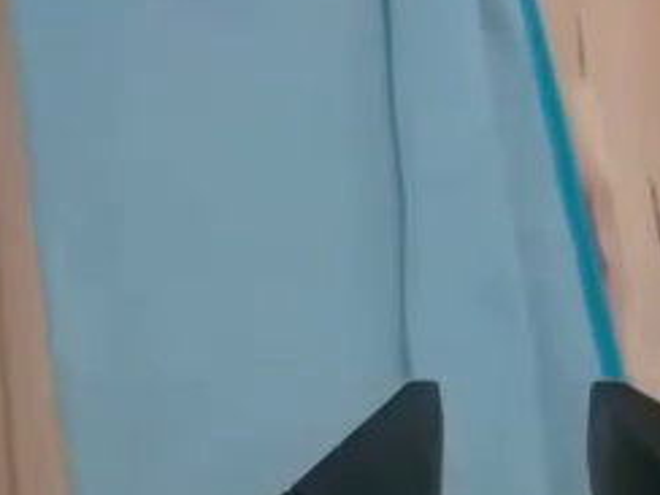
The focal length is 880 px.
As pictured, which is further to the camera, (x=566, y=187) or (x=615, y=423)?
(x=566, y=187)

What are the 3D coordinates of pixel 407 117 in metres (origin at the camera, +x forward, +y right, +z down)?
(0.270, 0.024, -0.040)

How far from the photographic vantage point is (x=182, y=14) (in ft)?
0.91

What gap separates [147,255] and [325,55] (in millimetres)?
81

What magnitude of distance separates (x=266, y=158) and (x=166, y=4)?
2.30 inches

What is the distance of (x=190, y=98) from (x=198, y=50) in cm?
1.6

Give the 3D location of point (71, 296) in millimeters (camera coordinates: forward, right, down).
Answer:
(265, -74, 14)

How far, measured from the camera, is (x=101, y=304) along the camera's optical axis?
0.26 metres

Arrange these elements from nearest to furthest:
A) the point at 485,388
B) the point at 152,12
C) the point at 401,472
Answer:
the point at 401,472 → the point at 485,388 → the point at 152,12

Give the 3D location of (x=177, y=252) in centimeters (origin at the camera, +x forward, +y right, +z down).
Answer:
(26.6, -4.4, 0.2)

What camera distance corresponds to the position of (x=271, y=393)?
0.26m

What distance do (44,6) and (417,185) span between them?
0.13 metres

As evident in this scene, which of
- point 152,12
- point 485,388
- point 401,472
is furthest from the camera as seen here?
point 152,12

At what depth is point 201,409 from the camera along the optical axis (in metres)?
0.26

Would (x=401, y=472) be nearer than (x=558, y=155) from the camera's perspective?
Yes

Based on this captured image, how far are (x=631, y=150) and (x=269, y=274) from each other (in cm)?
11.8

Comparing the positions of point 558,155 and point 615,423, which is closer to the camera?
point 615,423

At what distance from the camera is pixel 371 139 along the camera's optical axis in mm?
269

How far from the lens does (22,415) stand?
0.26 meters

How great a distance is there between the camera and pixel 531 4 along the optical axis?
0.27m

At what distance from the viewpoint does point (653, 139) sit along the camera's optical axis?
26.5cm

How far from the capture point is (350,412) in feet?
0.84

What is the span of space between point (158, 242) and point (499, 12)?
127 mm
